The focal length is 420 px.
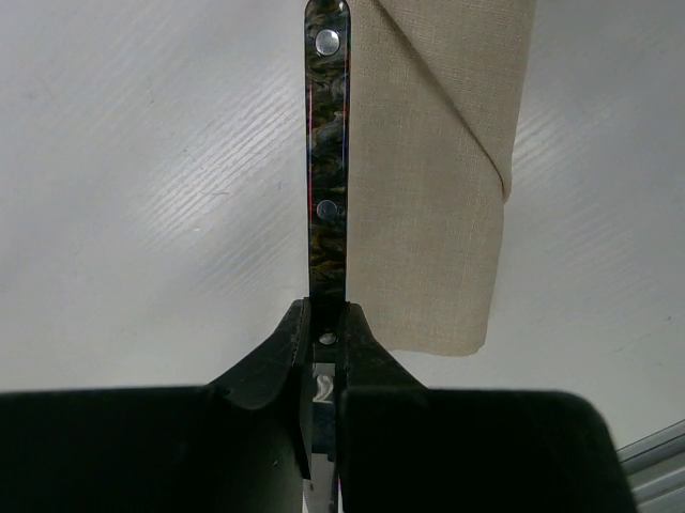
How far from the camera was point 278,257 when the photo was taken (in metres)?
0.226

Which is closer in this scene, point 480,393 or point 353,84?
point 480,393

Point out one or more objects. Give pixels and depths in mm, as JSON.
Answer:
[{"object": "case", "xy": [439, 182], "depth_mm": 188}]

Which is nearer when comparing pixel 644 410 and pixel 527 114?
pixel 527 114

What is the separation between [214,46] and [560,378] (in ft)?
0.856

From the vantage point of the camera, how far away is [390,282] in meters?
0.211

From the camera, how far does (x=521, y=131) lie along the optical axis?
19.5 centimetres

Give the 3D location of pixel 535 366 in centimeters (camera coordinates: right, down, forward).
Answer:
(11.4, 6.2, 24.9)

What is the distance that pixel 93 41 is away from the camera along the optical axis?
0.609 ft

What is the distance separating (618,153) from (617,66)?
0.127 ft

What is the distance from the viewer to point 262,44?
0.184m

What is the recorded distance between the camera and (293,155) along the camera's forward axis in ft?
0.667

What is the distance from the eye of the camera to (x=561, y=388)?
25.6cm

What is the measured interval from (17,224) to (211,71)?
0.138 meters

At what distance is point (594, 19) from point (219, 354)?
0.253 metres

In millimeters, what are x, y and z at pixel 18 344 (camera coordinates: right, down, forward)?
(-202, 51, 256)

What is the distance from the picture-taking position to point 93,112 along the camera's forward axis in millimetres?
198

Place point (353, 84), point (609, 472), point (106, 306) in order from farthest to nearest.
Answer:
point (106, 306) > point (353, 84) > point (609, 472)
